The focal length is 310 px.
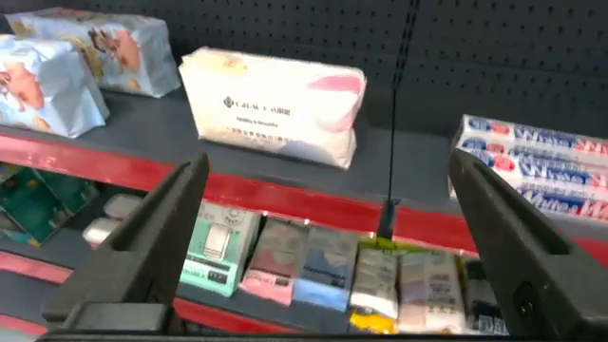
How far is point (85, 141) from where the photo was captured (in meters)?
0.42

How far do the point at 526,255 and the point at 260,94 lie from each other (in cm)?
29.3

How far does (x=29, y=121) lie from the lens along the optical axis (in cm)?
40.5

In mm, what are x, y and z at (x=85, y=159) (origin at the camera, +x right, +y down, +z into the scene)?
(-280, -19, 418)

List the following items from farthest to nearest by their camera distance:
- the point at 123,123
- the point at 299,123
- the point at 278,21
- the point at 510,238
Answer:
the point at 278,21
the point at 123,123
the point at 299,123
the point at 510,238

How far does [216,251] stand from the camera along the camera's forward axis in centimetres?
70.2

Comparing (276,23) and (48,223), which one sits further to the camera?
(48,223)

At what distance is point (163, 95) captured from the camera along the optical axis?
1.675 ft

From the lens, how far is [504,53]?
49.2cm

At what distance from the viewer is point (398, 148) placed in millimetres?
413

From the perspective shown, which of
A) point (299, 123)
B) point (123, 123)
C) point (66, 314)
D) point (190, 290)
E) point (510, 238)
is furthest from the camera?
point (190, 290)

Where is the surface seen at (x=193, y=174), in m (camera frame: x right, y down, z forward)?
(-0.037, 0.000, 0.111)

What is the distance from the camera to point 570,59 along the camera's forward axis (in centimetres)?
47.5

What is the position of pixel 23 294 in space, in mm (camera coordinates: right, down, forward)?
(-887, 393, 1036)

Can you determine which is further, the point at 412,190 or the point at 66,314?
the point at 412,190

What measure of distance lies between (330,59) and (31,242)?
82.5 centimetres

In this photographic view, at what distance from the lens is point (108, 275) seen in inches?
2.87

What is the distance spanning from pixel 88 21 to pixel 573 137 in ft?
2.14

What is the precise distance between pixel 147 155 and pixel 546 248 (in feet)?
1.33

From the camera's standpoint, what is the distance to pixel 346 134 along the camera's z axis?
0.34 metres

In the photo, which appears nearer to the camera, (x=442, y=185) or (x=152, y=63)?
(x=442, y=185)

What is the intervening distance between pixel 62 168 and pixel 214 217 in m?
0.33

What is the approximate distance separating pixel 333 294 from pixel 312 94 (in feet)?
1.56
